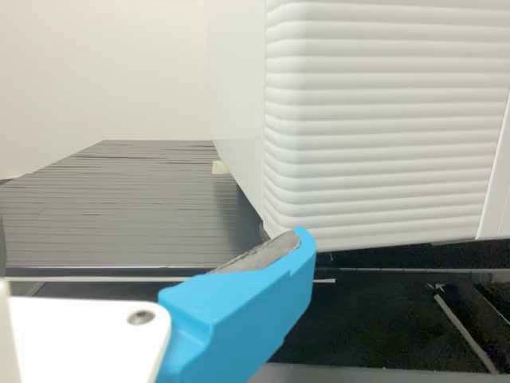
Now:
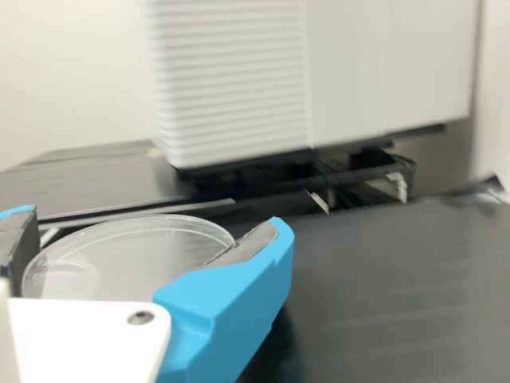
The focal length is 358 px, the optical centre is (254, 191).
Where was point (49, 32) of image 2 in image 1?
[117, 12]
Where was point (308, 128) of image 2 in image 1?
[481, 214]
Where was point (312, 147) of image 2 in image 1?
[476, 239]
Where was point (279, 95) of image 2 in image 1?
[451, 164]
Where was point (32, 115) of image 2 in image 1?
[89, 100]
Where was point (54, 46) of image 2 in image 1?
[121, 29]
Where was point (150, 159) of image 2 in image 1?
[213, 176]
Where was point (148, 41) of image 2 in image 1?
[281, 71]
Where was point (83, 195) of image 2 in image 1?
[139, 229]
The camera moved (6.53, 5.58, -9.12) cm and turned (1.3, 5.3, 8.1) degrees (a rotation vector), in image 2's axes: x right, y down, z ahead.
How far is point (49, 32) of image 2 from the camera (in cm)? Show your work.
In image 1: (117, 12)
Lens distortion: small
With the camera's turn undone = (117, 12) rotated by (-1.3, -5.3, -8.1) degrees = (55, 38)
Parallax in x = 55 - 49 = 6 px, too small to triangulate
Estimated depth ≈ 82.8 cm
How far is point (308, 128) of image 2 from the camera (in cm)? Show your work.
In image 1: (481, 214)
Lens distortion: small
With the camera's turn undone = (481, 214) rotated by (-1.3, -5.3, -8.1) degrees = (439, 192)
Parallax in x = 439 - 308 = 131 px
Pixels from centre = 439 - 254 = 185 px
Depth = (focal length * move right - pixels from centre * move ahead) / parallax = (358 * 6.53 - 185 * (-9.12)) / 131 = (2337.74 - (-1687.2)) / 131 = 4024.94 / 131 = 30.7 cm
